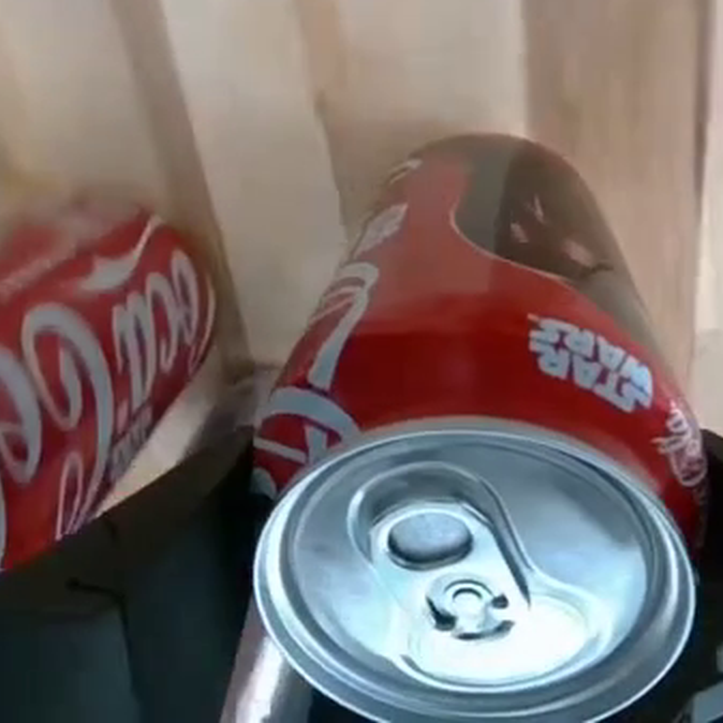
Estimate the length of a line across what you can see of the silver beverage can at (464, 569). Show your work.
Physical size ≈ 5.1 cm
Opposite edges: (256, 572), (691, 567)
Size in pixels = √((691 − 256)² + (572 − 567)²) = 435 px
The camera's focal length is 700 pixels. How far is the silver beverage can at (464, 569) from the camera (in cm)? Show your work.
Depth = focal length × physical size ÷ size in pixels = 700 × 5.1 ÷ 435 = 8.2 cm
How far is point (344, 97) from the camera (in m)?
0.174
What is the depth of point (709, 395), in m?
0.205
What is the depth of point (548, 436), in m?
0.074
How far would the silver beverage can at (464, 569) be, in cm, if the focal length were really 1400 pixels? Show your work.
Depth = focal length × physical size ÷ size in pixels = 1400 × 5.1 ÷ 435 = 16.4 cm
